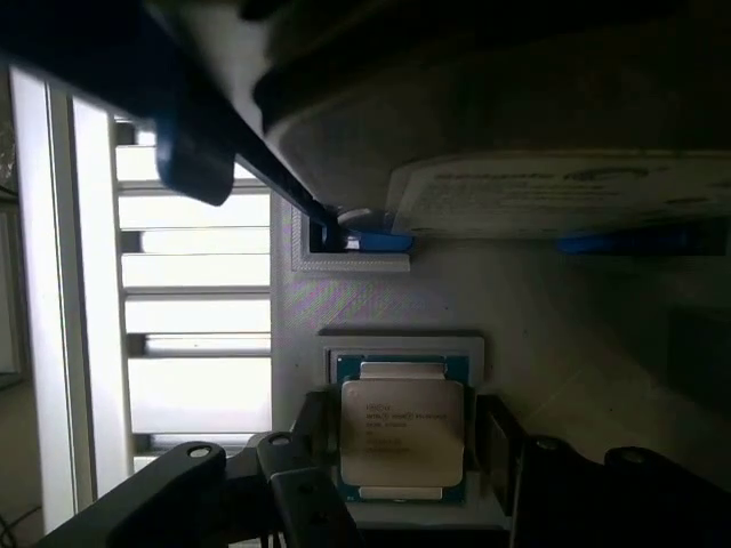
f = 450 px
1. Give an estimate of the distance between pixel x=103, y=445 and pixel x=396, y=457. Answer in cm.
11.9 cm
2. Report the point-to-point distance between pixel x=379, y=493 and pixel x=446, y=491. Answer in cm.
2.3 cm
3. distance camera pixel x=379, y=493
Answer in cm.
15.3 cm
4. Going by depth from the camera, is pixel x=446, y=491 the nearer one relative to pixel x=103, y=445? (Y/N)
Y
